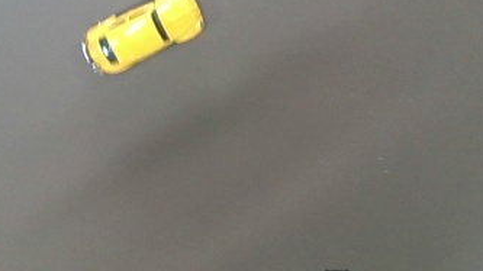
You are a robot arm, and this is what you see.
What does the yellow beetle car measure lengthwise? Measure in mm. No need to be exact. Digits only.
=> 109
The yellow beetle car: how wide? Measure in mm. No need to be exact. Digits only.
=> 45
